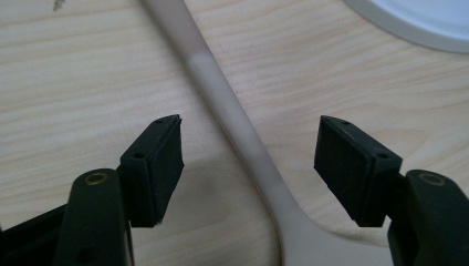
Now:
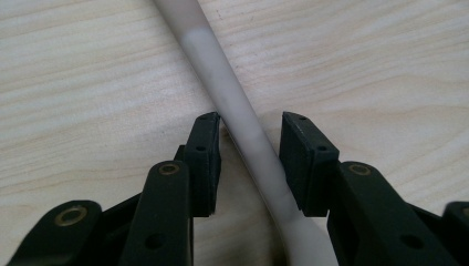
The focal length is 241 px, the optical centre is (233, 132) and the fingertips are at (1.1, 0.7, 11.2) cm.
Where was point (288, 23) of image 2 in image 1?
[278, 58]
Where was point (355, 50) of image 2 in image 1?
[333, 82]
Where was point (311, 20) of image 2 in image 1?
[297, 57]
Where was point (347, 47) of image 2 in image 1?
[327, 79]
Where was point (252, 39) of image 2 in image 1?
[249, 70]
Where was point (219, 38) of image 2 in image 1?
[221, 67]
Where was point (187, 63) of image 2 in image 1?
[193, 88]
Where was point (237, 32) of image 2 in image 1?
[236, 63]
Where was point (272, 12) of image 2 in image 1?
[266, 49]
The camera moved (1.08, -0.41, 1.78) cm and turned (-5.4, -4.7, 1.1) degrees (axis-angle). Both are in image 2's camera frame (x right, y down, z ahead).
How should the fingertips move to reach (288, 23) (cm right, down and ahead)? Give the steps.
In image 1: (278, 58)
Lens distortion: small, but the parallax is too slight for a reliable depth
Estimated depth ≈ 12.0 cm
Right of the camera = (x − centre x) × depth ÷ focal length = (288 − 233) × 12.0 ÷ 241 = 2.7 cm
Down from the camera = (y − centre y) × depth ÷ focal length = (23 − 132) × 12.0 ÷ 241 = -5.4 cm
Offset = (right, down, depth) − fingertips = (2.7, -5.4, 12.0) − (1.1, 0.7, 11.2) = (1.6, -6.1, 0.8) cm
Is that point where the fingertips would close? no
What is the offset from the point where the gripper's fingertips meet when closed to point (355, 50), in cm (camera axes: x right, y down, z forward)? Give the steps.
In image 1: (333, 82)
Lens distortion: small
Without the rotation = (333, 82) rotated by (5.4, 4.7, -1.1) degrees = (359, 53)
Parallax in x = 359 − 355 = 4 px, too small to triangulate
Estimated depth ≈ 11.8 cm
Right of the camera ≈ 6.1 cm
Down from the camera ≈ -4.1 cm
Offset = (right, down, depth) − fingertips = (6.1, -4.1, 11.8) − (1.1, 0.7, 11.2) = (5.0, -4.8, 0.6) cm
Is that point where the fingertips would close? no
